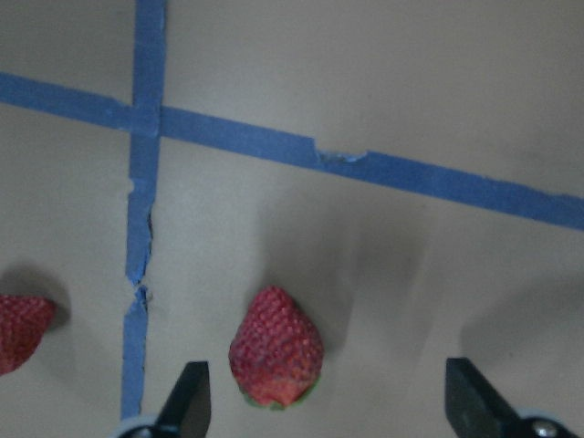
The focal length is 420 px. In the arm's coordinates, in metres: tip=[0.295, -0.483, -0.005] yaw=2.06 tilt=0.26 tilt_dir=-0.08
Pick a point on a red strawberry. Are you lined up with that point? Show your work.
Red strawberry: at (276, 351)
Spot straight below the gripper: (326, 368)
Gap right in the image ≈ -0.014 m
Gap up in the image ≈ 0.025 m
Image right, in the arm's axes = (cos(yaw), sin(yaw)) = (cos(2.06), sin(2.06)) = (-0.470, 0.883)
Image up, in the arm's axes = (-sin(yaw), cos(yaw)) = (-0.883, -0.470)
Move = gap right × image right + gap up × image up = -0.014 × (-0.470, 0.883) + 0.025 × (-0.883, -0.470) = (-0.015, -0.024) m
Target = tip + move = (0.295, -0.483) + (-0.015, -0.024) = (0.280, -0.507) m
Length of the move = √((-0.015)² + (-0.024)²) = 0.028 m
Lined up (within 0.02 m)? 0.028 ≥ 0.02, so no
